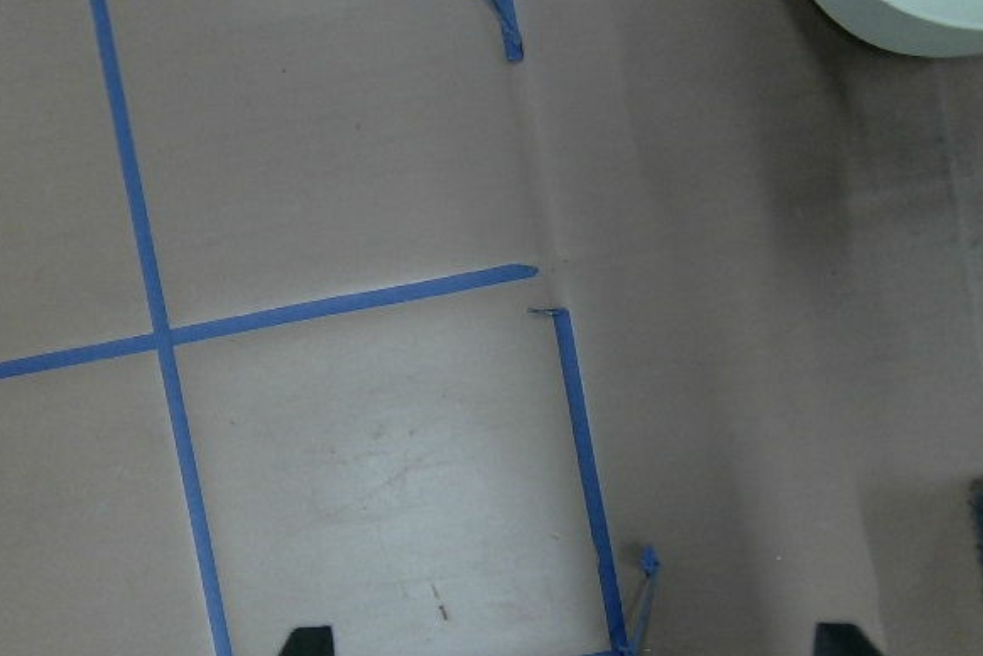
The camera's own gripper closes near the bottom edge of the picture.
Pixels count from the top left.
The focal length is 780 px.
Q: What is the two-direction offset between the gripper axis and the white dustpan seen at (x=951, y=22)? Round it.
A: The sideways and vertical offset from the gripper's axis to the white dustpan seen at (x=951, y=22) is 19 centimetres to the right and 19 centimetres up.
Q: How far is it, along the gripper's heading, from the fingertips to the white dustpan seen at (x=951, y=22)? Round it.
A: That'd be 24 centimetres.
